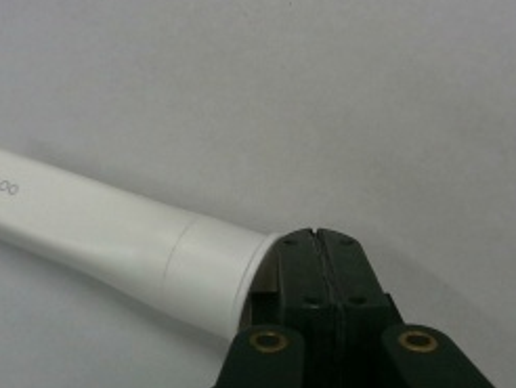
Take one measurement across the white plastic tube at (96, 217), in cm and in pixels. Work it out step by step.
Physical span ≈ 2.0 cm
Opposite edges: (77, 270), (108, 185)
Span in pixels = √((108 − 77)² + (270 − 185)²) = 90 px
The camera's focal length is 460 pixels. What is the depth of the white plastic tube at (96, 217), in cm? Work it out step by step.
Depth = focal length × physical span / span in pixels = 460 × 2.0 / 90 = 10.2 cm
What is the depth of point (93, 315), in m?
0.115
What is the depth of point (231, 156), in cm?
13.1
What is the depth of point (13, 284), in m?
0.120
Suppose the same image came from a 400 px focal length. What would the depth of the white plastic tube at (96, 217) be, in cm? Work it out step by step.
Depth = focal length × physical span / span in pixels = 400 × 2.0 / 90 = 8.9 cm
